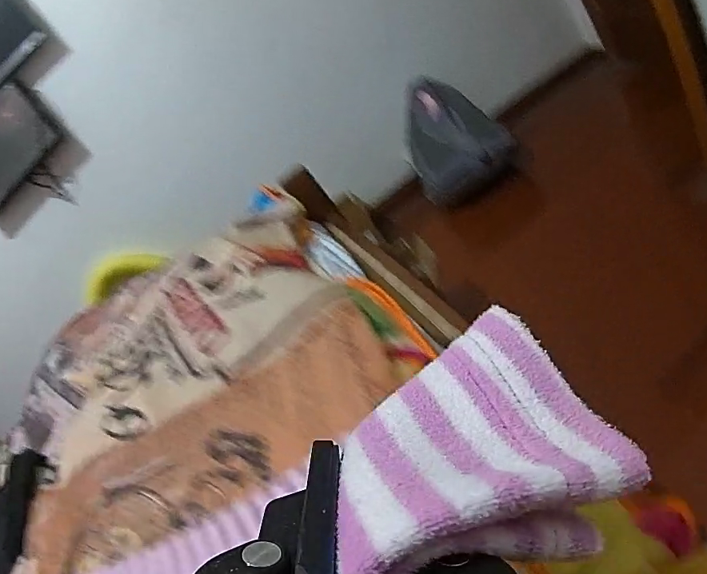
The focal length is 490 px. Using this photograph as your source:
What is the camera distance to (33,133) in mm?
1277

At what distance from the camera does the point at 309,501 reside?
0.090 metres

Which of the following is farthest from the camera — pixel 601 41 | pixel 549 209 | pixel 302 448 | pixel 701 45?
pixel 601 41

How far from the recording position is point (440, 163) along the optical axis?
5.017 feet

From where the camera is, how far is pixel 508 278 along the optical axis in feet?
3.786

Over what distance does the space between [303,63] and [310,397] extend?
142.5 centimetres

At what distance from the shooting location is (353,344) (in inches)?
16.90

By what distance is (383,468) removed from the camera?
9.4cm

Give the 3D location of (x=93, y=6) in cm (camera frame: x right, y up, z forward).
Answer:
(-82.1, 93.3, 125.4)

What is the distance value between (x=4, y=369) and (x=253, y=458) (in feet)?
5.693

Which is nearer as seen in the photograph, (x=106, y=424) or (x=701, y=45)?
(x=106, y=424)

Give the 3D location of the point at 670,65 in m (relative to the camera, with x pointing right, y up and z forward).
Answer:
(1.157, 0.847, 1.418)

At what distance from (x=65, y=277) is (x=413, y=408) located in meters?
1.760

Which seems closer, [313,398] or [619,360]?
[313,398]

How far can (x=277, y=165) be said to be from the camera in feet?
5.397

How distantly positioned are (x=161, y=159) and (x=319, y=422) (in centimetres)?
140.2

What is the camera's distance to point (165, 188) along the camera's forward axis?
1.554 meters

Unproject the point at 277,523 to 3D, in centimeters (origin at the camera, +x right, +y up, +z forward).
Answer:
(-1.5, -4.5, 8.7)

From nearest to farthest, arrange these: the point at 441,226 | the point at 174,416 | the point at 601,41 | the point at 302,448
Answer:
1. the point at 302,448
2. the point at 174,416
3. the point at 441,226
4. the point at 601,41

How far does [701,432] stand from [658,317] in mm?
266

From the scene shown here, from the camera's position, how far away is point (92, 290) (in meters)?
1.574

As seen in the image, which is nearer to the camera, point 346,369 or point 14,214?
point 346,369

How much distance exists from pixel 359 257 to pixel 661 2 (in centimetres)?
81.9
